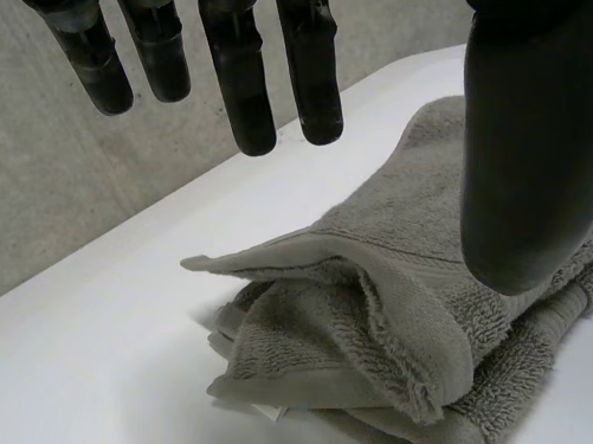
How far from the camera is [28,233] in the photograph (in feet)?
2.12

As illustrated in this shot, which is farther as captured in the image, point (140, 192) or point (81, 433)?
point (140, 192)

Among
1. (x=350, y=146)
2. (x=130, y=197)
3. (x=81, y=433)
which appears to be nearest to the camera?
(x=81, y=433)

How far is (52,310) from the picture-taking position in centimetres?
50.1

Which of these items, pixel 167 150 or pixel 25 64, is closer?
pixel 25 64

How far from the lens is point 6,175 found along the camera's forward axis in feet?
2.04

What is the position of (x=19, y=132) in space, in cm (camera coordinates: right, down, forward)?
(-36.8, -12.0, 62.6)

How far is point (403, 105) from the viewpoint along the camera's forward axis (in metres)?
0.66

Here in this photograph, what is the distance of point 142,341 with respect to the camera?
361mm

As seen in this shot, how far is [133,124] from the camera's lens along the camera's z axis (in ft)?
2.33

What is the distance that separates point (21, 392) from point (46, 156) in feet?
1.25

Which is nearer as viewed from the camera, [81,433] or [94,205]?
[81,433]

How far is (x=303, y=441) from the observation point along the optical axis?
0.22 meters

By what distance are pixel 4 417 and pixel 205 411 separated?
191 mm

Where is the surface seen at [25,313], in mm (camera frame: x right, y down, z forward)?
(-307, 104, 529)

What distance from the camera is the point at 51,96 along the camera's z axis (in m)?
0.64

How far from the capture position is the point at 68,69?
25.67 inches

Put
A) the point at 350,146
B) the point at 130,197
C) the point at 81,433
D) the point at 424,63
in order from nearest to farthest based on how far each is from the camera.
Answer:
the point at 81,433
the point at 350,146
the point at 130,197
the point at 424,63

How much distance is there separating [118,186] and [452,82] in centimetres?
51.8

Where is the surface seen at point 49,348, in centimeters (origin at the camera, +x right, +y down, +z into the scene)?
(-22.3, 11.5, 42.0)

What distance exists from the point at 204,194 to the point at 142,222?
9.7cm

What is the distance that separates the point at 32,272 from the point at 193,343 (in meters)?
0.43

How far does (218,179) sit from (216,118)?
0.441 ft
